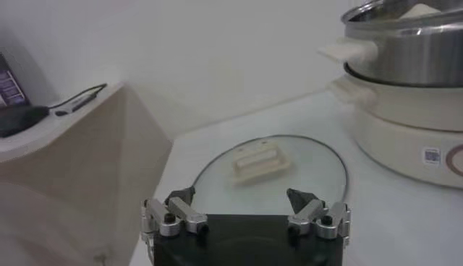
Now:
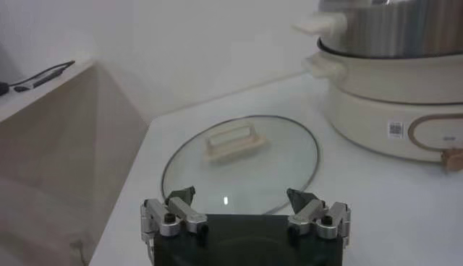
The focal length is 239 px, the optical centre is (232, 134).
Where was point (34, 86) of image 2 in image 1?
[72, 110]
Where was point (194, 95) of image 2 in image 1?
[217, 114]
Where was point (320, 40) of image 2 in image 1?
[347, 64]
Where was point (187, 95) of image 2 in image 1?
[210, 113]
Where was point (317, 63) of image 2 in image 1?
[344, 87]
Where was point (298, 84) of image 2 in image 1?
[321, 103]
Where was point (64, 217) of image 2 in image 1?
[89, 230]
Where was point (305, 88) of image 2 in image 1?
[329, 107]
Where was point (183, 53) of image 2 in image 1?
[207, 74]
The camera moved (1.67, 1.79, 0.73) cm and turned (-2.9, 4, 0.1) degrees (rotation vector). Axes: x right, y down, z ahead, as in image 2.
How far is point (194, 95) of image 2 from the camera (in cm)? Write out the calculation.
Same point in image 1: (217, 114)
Lens distortion: small
Corrected for the turn = (217, 114) rotated by (2.9, -4, -0.1) degrees = (200, 102)
Shift in y = 102 − 95 = 7 px, too small to triangulate
Depth ≈ 68.2 cm
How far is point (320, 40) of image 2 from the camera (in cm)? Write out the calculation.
Same point in image 1: (347, 64)
Lens distortion: small
Corrected for the turn = (347, 64) rotated by (2.9, -4, -0.1) degrees = (329, 53)
Shift in y = 53 − 40 = 13 px
Pixels from centre = 53 − 134 = -81 px
Depth = (focal length × move down − pixels from centre × move ahead) ÷ shift = (239 × 1.79 − (-81) × 0.73) ÷ 13 = (427.81 − (-59.13)) ÷ 13 = 486.94 ÷ 13 = 37.5 cm
